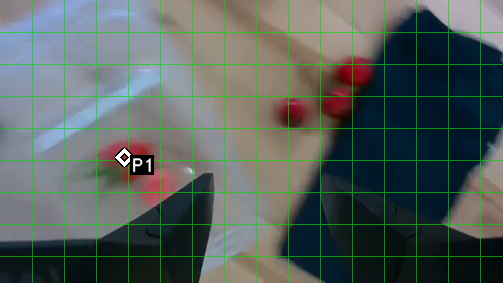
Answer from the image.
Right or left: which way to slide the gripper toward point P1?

left

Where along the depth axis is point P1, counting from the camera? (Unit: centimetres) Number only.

20.5

